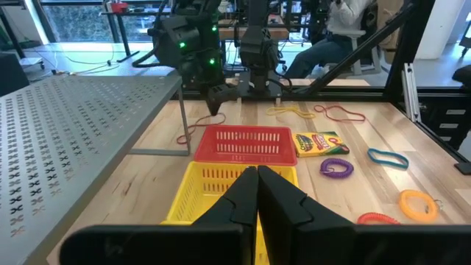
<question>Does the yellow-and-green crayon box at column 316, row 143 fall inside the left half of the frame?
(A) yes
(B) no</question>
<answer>(B) no</answer>
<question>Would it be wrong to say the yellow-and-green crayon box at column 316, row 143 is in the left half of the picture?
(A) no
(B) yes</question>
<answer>(B) yes</answer>
